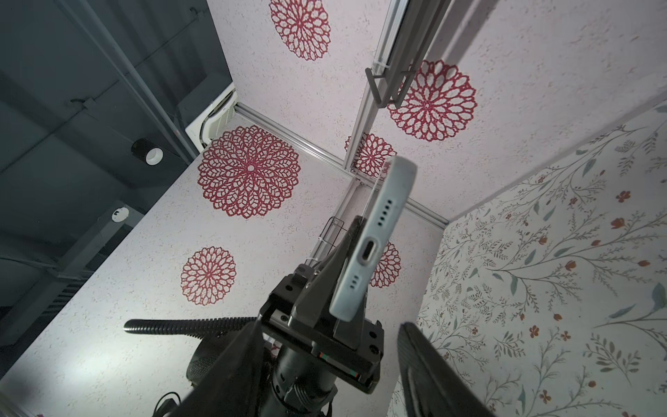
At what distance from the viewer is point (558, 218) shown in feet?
1.313

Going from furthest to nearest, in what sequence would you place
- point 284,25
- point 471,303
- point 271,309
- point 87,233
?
point 87,233 > point 284,25 > point 471,303 > point 271,309

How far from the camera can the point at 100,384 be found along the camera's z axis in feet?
2.059

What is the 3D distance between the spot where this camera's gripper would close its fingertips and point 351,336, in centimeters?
8.1

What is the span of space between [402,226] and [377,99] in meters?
0.519

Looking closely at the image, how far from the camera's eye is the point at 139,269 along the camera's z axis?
738 millimetres

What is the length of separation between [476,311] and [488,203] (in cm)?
29.0

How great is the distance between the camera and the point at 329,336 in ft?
0.551

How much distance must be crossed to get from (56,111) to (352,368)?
10.365ft

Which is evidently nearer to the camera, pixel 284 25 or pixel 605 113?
pixel 605 113

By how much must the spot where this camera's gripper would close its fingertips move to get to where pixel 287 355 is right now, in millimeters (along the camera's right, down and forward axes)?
(-34, 64, 93)

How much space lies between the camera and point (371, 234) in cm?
9.3

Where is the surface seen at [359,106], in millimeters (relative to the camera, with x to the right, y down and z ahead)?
(80, -263, 678)

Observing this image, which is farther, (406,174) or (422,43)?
(422,43)

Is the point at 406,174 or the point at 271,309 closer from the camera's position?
the point at 406,174

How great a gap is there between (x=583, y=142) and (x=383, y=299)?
615 mm

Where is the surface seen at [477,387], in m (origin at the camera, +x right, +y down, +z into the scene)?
(0.245, 0.291, 0.391)

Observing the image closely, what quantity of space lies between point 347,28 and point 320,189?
50.1 centimetres

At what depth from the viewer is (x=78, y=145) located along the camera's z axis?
88.31 inches

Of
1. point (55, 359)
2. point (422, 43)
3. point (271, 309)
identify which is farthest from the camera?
point (55, 359)

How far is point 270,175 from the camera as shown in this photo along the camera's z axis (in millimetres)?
903

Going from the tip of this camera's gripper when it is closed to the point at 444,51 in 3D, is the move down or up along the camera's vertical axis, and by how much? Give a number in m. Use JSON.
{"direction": "up", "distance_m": 0.337}

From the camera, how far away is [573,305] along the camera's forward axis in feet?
1.024

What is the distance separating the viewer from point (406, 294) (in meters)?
0.799

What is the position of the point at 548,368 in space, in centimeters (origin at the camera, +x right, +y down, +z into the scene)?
(28.4, 20.4, 30.5)

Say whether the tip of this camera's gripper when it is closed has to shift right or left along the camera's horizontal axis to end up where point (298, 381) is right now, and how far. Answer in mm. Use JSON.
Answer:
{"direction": "left", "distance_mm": 25}

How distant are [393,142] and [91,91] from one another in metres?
2.971
